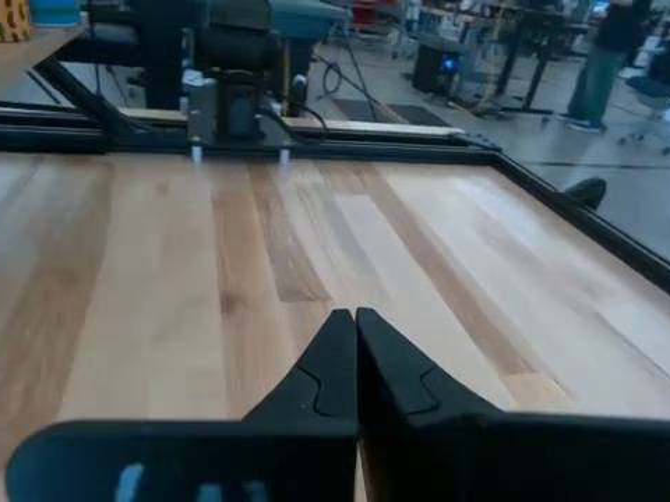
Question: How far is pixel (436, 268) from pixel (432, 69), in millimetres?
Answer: 4781 mm.

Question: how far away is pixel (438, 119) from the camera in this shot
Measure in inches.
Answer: 159.8 in.

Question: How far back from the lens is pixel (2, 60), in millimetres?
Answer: 237 mm.

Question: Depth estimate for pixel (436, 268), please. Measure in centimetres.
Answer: 41.0 cm.

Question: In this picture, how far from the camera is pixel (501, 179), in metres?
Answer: 0.632 m.

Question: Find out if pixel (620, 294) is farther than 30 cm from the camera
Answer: Yes.

